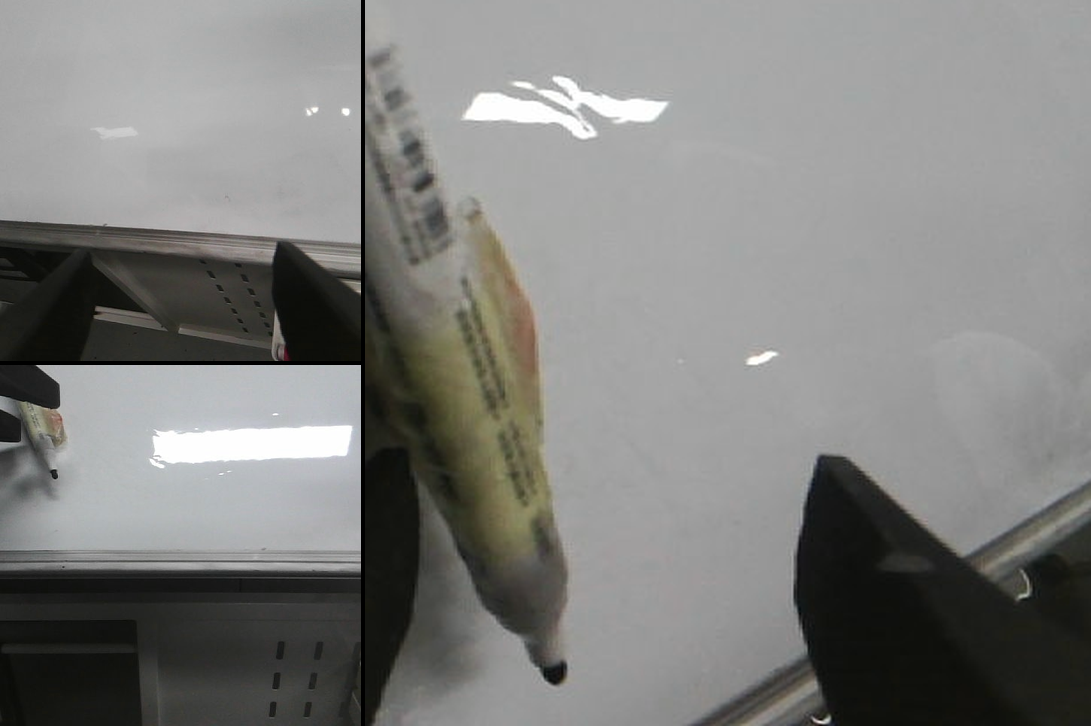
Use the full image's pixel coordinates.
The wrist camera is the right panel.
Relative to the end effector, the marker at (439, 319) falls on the left.
